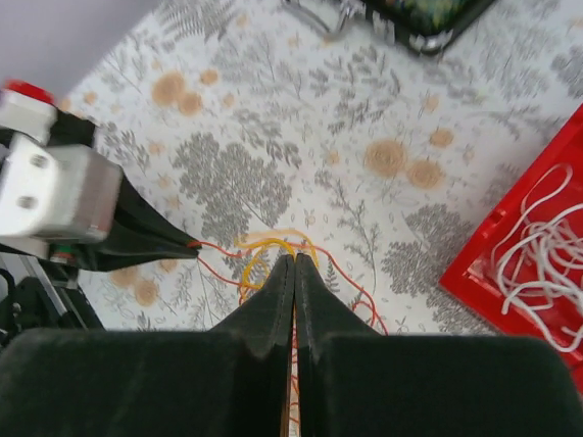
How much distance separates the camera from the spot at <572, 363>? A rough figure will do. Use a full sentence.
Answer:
Relative to the camera, the spot at <572, 363> sits at a depth of 27 cm.
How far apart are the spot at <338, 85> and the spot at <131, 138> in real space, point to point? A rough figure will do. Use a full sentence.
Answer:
The segment joining the spot at <338, 85> and the spot at <131, 138> has a length of 26 cm.
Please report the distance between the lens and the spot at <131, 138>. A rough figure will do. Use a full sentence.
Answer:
The camera is separated from the spot at <131, 138> by 49 cm.
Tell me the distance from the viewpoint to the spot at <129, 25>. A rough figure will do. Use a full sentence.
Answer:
The distance from the camera to the spot at <129, 25> comes out to 58 cm.
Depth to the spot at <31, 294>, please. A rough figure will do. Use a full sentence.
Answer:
From the lens, the spot at <31, 294> is about 47 cm away.
